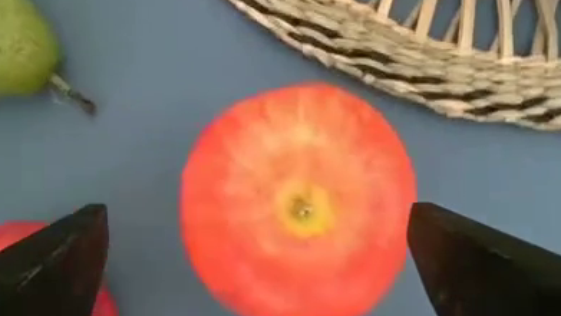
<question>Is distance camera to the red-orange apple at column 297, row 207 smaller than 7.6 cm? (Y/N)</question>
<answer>N</answer>
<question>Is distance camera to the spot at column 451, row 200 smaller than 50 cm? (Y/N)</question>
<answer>Y</answer>
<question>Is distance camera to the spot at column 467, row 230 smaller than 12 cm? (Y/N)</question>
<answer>Y</answer>
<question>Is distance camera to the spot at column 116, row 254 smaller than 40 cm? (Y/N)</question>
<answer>Y</answer>
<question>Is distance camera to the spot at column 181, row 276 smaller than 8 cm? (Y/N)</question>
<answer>N</answer>
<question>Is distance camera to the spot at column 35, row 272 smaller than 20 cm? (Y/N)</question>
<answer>Y</answer>
